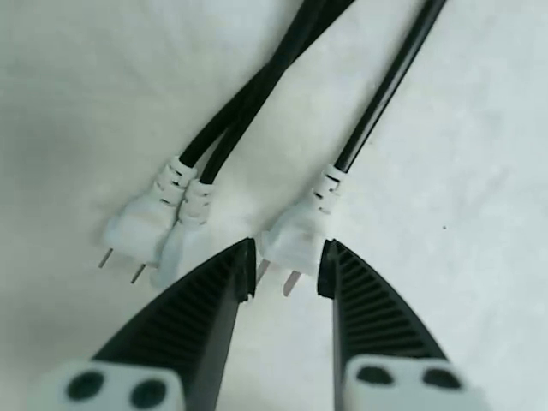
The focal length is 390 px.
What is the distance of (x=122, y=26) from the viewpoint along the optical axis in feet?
0.365

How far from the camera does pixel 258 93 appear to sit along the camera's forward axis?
0.116 metres

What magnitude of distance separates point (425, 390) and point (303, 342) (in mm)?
105

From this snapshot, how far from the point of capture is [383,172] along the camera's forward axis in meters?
0.130

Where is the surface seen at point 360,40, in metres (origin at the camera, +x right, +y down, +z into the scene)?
(0.026, -0.045, 0.110)

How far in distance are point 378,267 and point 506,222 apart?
0.047 meters

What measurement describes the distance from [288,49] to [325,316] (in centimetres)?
10.8

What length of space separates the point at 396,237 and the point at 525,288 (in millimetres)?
59

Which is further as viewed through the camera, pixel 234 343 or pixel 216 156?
pixel 234 343

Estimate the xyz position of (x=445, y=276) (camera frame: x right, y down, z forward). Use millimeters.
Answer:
(69, 30, 152)

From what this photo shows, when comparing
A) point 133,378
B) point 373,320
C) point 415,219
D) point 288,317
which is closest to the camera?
point 133,378

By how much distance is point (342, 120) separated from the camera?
0.400 ft

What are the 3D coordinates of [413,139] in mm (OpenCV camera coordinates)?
(46, -20, 124)

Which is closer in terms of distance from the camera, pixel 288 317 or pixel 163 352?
pixel 163 352

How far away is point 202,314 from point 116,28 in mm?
83

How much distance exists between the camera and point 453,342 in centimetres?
17.0

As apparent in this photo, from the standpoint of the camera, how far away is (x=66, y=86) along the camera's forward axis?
0.121 metres

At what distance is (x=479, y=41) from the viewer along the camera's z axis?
0.109 m

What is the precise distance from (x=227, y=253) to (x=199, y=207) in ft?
0.069

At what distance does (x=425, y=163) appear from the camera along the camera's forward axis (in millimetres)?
128

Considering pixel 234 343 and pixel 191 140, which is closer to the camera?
pixel 191 140

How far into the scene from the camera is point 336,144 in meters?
0.126

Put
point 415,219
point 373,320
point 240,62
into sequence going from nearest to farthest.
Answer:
point 373,320, point 240,62, point 415,219
